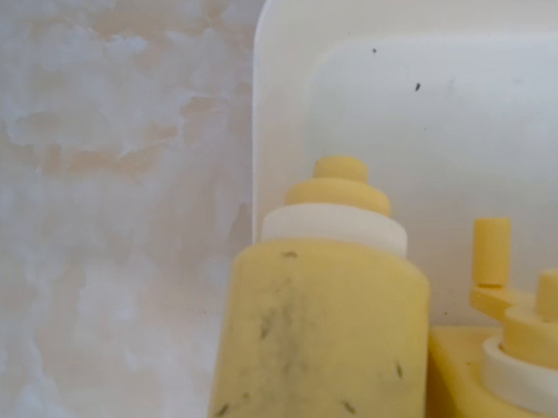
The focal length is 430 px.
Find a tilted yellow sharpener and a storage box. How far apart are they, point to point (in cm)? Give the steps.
Tilted yellow sharpener: pixel (316, 387), depth ≈ 8.2 cm
Storage box: pixel (553, 97), depth ≈ 14.2 cm
Difference across the image ≈ 11.1 cm
Depth difference = 14.2 - 8.2 = 6.0 cm
Straight-line distance = √(difference across the image² + depth difference²) = √(11.1² + 6.0²) = 12.6 cm
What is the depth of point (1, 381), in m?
0.192
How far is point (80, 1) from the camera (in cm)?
17.0
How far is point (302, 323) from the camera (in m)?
0.085
